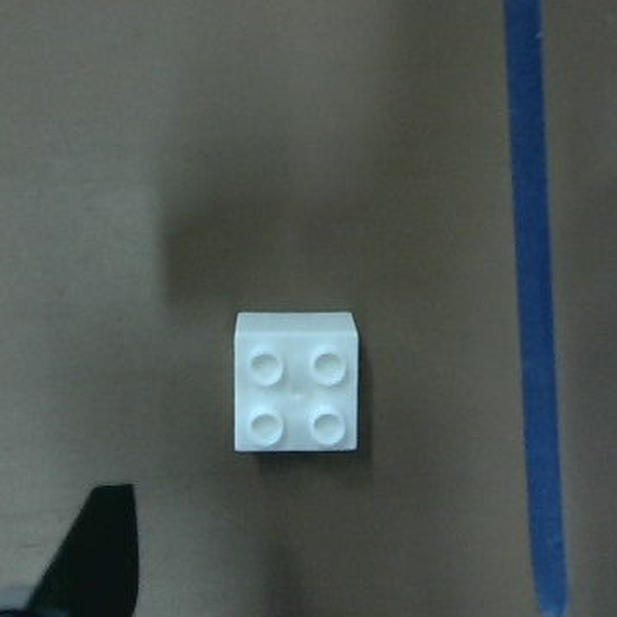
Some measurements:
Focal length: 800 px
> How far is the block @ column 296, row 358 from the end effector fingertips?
The block @ column 296, row 358 is 2.1 in away.
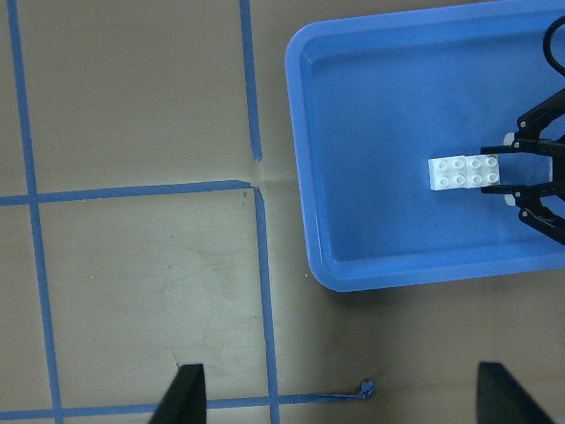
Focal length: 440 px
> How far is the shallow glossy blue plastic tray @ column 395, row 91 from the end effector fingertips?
The shallow glossy blue plastic tray @ column 395, row 91 is 14.1 in away.
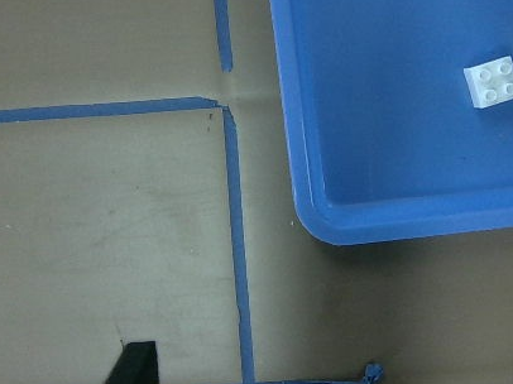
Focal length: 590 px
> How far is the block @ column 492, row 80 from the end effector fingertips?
The block @ column 492, row 80 is 13.0 in away.
